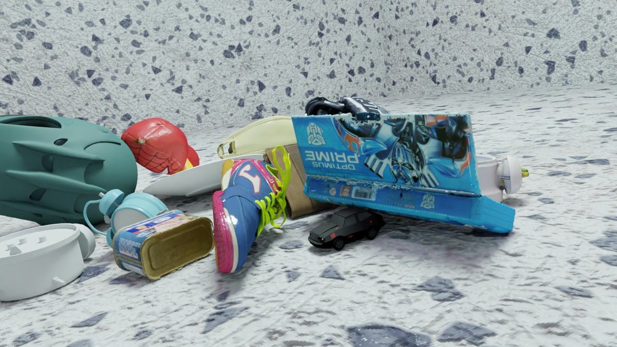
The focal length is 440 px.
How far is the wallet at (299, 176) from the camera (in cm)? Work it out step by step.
Edges: (285, 145), (313, 213)
True size across the line of sight ≈ 11.1 cm
Size in the image = √((313 - 285)² + (213 - 145)²) = 74 px
Depth = focal length × true size / size in the image = 440 × 11.1 / 74 = 66.0 cm
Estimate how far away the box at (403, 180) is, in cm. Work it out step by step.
Edges: (305, 173), (515, 210)
True size across the line of sight ≈ 24.4 cm
Size in the image = √((515 - 305)² + (210 - 173)²) = 213 px
Depth = focal length × true size / size in the image = 440 × 24.4 / 213 = 50.4 cm
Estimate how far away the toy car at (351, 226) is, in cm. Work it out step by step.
Edges: (308, 240), (382, 216)
True size across the line of sight ≈ 9.0 cm
Size in the image = √((382 - 308)² + (240 - 216)²) = 78 px
Depth = focal length × true size / size in the image = 440 × 9.0 / 78 = 50.8 cm
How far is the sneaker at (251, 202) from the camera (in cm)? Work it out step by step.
Edges: (235, 159), (235, 271)
True size across the line of sight ≈ 13.3 cm
Size in the image = 271 - 159 = 112 px
Depth = focal length × true size / size in the image = 440 × 13.3 / 112 = 52.2 cm
